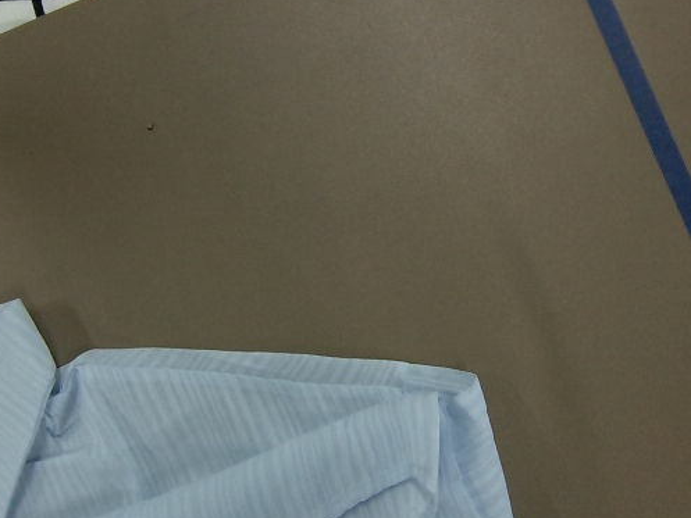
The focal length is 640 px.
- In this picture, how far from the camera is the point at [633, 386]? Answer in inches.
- About 10.5 inches
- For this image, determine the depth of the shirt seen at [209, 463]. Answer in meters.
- About 0.283 meters
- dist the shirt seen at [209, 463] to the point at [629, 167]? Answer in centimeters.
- About 22.5 centimeters
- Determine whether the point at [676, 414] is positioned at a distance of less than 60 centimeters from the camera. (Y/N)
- Y
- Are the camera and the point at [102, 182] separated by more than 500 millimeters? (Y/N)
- N
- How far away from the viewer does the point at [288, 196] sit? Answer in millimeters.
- About 299 millimeters
